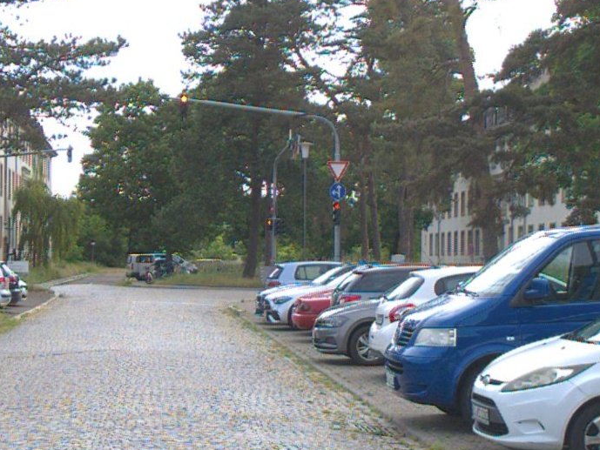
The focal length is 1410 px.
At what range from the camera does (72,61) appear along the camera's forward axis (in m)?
57.1

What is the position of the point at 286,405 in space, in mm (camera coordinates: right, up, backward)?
(-148, -1888, -15484)

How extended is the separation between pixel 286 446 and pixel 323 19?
6594 centimetres

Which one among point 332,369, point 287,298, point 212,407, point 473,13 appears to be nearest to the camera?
point 212,407

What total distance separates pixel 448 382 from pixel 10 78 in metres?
46.6

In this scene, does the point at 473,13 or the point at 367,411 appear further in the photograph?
the point at 473,13

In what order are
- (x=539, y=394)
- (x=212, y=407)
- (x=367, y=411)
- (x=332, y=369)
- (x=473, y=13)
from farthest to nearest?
(x=473, y=13), (x=332, y=369), (x=367, y=411), (x=212, y=407), (x=539, y=394)

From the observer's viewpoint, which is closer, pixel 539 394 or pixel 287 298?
pixel 539 394

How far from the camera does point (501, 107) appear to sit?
3832 centimetres

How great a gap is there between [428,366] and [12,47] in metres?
48.7

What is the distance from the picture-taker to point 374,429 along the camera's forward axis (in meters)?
14.1

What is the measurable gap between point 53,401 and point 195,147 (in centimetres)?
6463

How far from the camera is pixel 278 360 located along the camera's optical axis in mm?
22610

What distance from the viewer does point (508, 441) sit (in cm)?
1155

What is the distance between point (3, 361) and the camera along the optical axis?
20.8 m

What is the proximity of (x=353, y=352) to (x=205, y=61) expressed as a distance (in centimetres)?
5790

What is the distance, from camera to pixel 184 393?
1607cm

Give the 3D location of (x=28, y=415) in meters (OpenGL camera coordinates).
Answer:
(-2.69, -1.80, -13.76)

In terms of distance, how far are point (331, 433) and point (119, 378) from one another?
5258 millimetres

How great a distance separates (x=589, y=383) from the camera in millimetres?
11218

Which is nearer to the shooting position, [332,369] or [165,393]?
[165,393]

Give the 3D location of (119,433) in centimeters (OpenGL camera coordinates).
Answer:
(-162, -178, -1250)

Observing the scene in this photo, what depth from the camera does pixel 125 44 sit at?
5806 centimetres
